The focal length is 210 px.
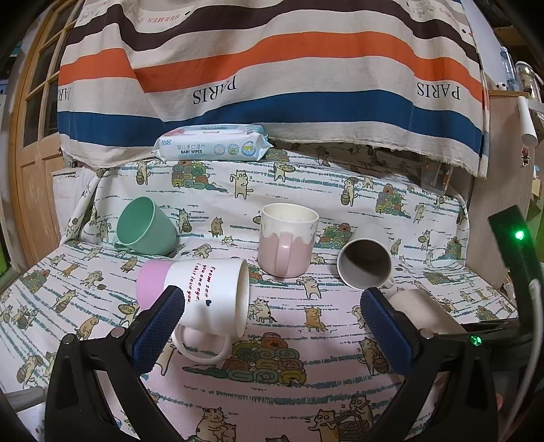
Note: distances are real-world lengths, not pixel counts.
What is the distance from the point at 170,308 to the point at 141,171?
35.0cm

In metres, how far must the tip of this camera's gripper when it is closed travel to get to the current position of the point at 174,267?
0.105

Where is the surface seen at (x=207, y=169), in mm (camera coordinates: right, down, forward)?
(-113, -102, 350)

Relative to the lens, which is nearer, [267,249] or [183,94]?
[267,249]

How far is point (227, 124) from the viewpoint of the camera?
0.387m

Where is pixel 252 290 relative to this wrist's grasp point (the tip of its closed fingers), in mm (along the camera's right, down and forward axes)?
(-25, 50, 141)

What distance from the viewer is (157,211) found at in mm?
306

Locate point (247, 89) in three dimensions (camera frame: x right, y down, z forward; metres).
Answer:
(-0.048, -0.283, 0.361)

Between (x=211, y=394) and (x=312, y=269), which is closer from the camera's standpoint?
(x=211, y=394)

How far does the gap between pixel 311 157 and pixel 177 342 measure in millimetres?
427

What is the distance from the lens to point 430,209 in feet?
1.291

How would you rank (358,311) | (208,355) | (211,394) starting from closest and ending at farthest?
(211,394)
(208,355)
(358,311)

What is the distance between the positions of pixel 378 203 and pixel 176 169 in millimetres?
392

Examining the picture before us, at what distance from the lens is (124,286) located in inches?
9.15

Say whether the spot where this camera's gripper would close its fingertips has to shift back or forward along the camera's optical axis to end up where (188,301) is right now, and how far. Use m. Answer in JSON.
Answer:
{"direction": "forward", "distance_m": 0.030}

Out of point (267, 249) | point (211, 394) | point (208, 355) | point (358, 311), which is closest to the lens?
point (211, 394)

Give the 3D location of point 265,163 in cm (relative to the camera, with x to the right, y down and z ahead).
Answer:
(-1.1, -11.2, 35.7)

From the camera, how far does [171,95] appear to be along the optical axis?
1.129 feet

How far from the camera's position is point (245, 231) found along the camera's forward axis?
0.389 meters

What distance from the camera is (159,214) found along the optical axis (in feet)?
1.021

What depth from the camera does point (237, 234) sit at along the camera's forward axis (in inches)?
15.38

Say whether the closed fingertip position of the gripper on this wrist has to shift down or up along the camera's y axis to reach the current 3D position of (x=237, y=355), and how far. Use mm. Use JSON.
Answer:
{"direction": "down", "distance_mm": 88}

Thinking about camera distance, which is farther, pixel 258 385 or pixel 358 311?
pixel 358 311

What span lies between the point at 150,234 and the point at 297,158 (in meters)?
0.330

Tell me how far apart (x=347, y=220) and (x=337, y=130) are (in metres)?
0.181

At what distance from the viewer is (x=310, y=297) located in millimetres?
267

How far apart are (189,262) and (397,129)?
400mm
